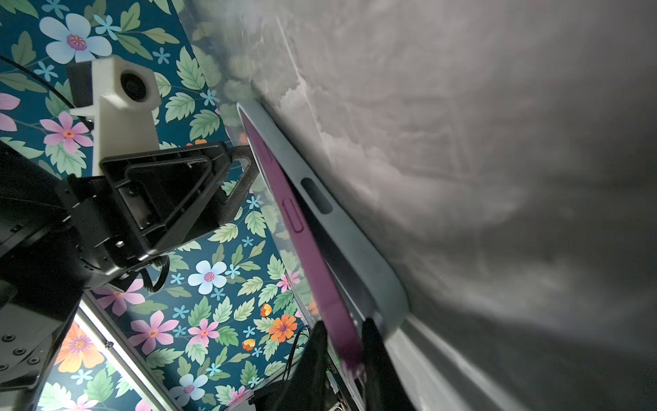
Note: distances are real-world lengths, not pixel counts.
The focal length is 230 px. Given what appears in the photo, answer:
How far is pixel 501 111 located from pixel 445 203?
0.02 meters

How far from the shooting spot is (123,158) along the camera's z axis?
14.8 centimetres

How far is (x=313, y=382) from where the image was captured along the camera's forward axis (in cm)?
6.0

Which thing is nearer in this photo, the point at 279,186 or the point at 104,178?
the point at 279,186

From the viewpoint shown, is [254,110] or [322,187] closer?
[322,187]

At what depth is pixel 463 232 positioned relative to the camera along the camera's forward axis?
0.04 metres

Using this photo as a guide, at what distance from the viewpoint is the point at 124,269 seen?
153mm

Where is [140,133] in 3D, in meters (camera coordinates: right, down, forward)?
(-0.171, -0.052, 0.193)

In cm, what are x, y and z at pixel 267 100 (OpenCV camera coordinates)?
(-4.1, -5.1, 12.7)

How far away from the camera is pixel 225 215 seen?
0.21 meters

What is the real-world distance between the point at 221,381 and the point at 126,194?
0.75 metres

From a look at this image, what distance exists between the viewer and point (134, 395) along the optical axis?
569 mm

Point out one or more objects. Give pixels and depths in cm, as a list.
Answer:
- purple phone (312, 271): 8.4 cm

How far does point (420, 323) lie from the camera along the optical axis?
0.08m

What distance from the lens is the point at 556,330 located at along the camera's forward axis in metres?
0.04

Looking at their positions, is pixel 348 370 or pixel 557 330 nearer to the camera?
pixel 557 330

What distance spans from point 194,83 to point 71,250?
45.3 cm

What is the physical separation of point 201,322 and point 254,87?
0.69 metres
